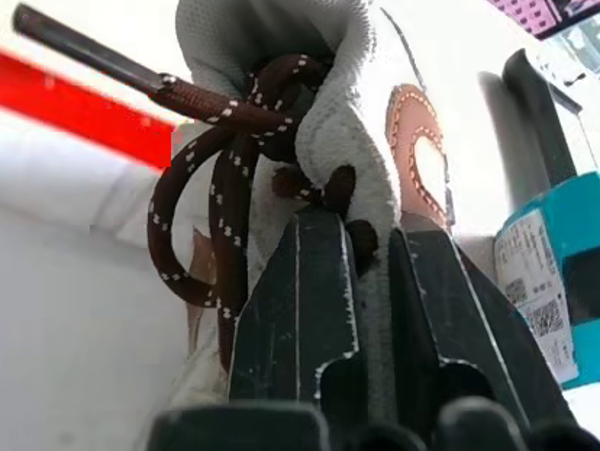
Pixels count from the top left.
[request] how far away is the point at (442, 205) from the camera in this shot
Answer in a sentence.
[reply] The camera depth at the point at (442, 205) is 110 mm.
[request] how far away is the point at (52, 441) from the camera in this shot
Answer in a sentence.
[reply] The camera depth at the point at (52, 441) is 186 mm.
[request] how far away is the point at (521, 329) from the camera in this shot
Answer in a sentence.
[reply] The camera depth at the point at (521, 329) is 70 mm.
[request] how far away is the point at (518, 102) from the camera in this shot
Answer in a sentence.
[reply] The camera depth at the point at (518, 102) is 549 mm.
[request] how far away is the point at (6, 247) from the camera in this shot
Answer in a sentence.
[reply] The camera depth at the point at (6, 247) is 205 mm.
